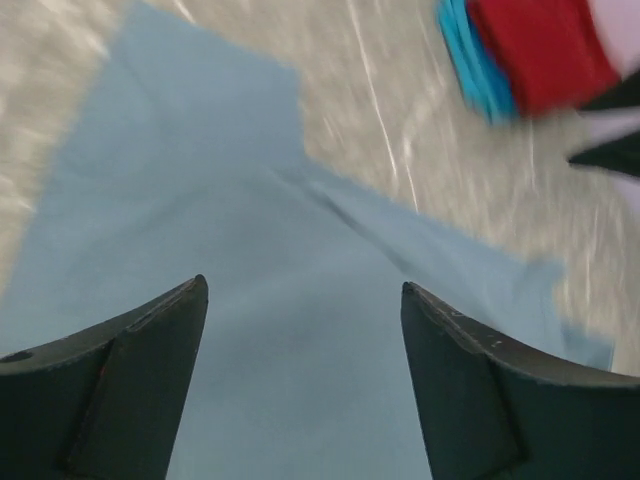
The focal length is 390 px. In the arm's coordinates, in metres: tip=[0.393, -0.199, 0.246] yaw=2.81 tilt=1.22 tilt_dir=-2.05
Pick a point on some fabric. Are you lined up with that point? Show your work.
Fabric: pixel (185, 177)
Going straight down, the gripper lands at: (217, 333)
Offset right in the picture ≈ -0.044 m
Offset up in the picture ≈ 0.146 m
Picture right, in the arm's axes = (cos(yaw), sin(yaw)) = (cos(2.81), sin(2.81)) = (-0.946, 0.326)
Picture up, in the arm's axes = (-sin(yaw), cos(yaw)) = (-0.326, -0.946)
Move = offset right * picture right + offset up * picture up = -0.044 * (-0.946, 0.326) + 0.146 * (-0.326, -0.946) = (-0.006, -0.152) m
Goal = tip + move = (0.393, -0.199) + (-0.006, -0.152) = (0.387, -0.351) m
Distance to move = sqrt((-0.006)^2 + (-0.152)^2) = 0.152 m
Lined up (within 0.02 m)? 0.152 >= 0.02, so no
